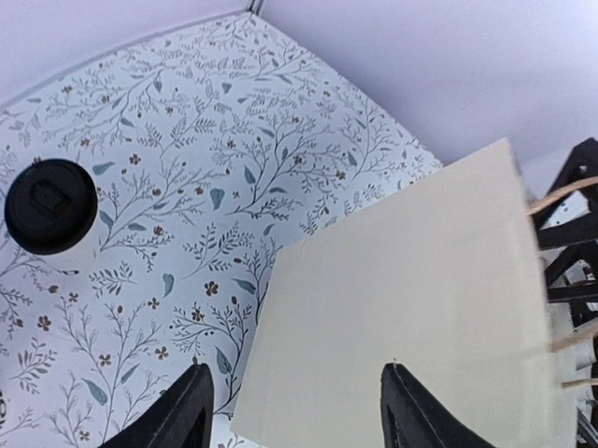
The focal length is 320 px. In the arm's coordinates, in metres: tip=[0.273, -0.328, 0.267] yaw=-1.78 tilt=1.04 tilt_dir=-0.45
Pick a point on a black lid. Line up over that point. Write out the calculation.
Black lid: pixel (50, 207)
Spot straight below the gripper: (204, 386)
Error right in the picture ≈ -0.159 m
Error up in the picture ≈ 0.108 m
Picture right, in the arm's axes = (cos(yaw), sin(yaw)) = (cos(-1.78), sin(-1.78)) = (-0.208, -0.978)
Picture up, in the arm's axes = (-sin(yaw), cos(yaw)) = (0.978, -0.208)
Move = error right × picture right + error up × picture up = -0.159 × (-0.208, -0.978) + 0.108 × (0.978, -0.208) = (0.139, 0.133) m
New position = tip + move = (0.273, -0.328) + (0.139, 0.133) = (0.412, -0.195) m
Distance to move = √(0.139² + 0.133²) = 0.192 m
Lined up before the move (within 0.02 m)? 0.192 ≥ 0.02, so no
